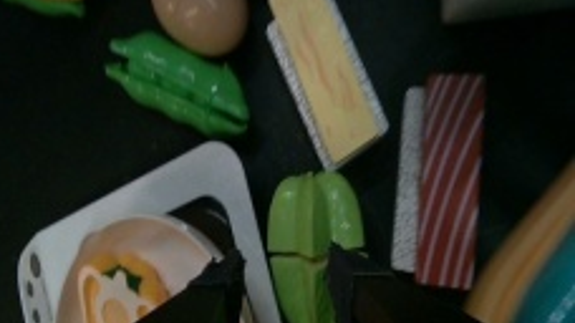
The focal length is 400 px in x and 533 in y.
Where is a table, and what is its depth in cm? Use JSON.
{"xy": [34, 177], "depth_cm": 28.5}
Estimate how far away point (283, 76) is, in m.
0.236
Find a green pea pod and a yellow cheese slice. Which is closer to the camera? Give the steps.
Green pea pod: pixel (177, 82), depth ≈ 23.0 cm
Yellow cheese slice: pixel (326, 61), depth ≈ 20.5 cm
Comparison: 20.5 < 23.0
Closer: yellow cheese slice
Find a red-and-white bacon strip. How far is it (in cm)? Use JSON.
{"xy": [440, 152], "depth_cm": 19.1}
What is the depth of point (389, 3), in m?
0.220
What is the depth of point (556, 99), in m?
0.200
